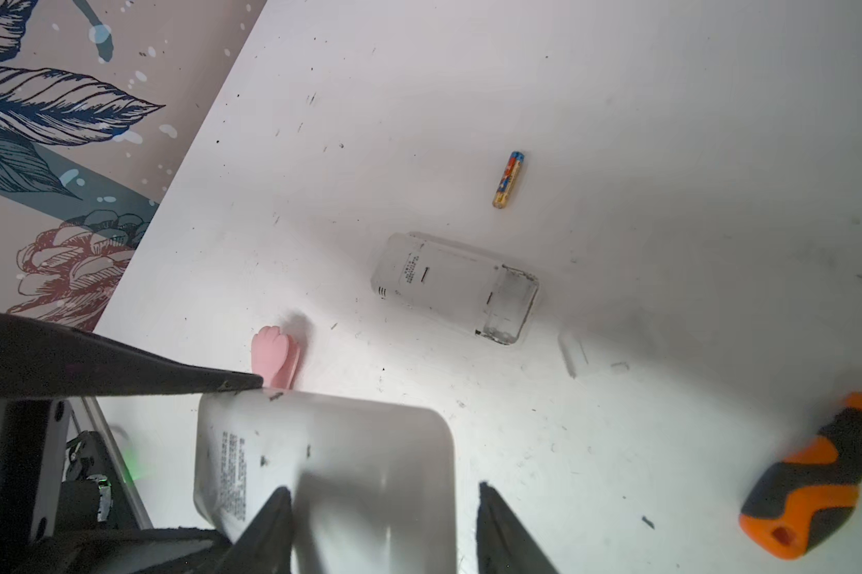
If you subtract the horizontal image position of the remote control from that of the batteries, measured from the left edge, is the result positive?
yes

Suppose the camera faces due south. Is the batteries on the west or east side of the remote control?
west

